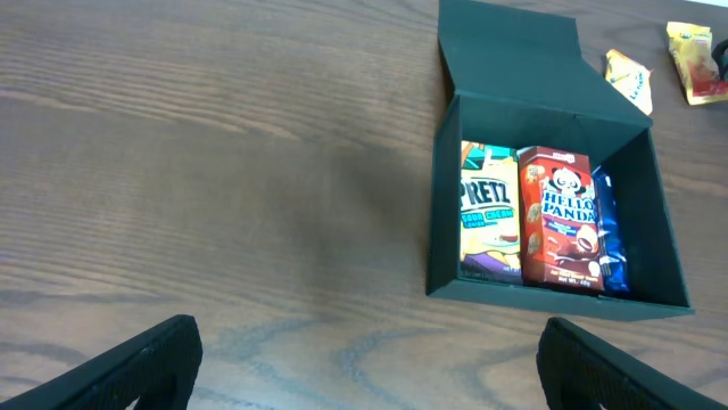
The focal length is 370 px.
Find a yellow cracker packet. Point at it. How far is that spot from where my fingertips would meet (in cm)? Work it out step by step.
Where the fingertips would meet: at (363, 336), depth ≈ 9.5 cm
Yellow cracker packet: at (628, 74), depth ≈ 46.4 cm
Ahead = object depth - fingertip depth = 46.4 - 9.5 = 36.9 cm
Right of the fingertips ≈ 33.3 cm
Down from the fingertips ≈ -20.0 cm
Distance = sqrt(ahead^2 + right^2 + down^2) = sqrt(36.9^2 + 33.3^2 + (-20.0)^2) = 53.6 cm
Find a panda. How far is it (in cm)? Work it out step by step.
Location: (564, 181)
Opposite edges: (553, 176), (585, 190)
Size in pixels = sqrt((585 - 553)^2 + (190 - 176)^2) = 35 px
Actual size ≈ 3.4 cm
Depth = focal length * actual size / size in pixels = 370 * 3.4 / 35 = 35.9 cm
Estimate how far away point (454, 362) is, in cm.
33.3
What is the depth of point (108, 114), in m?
0.394
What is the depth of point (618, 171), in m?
0.392
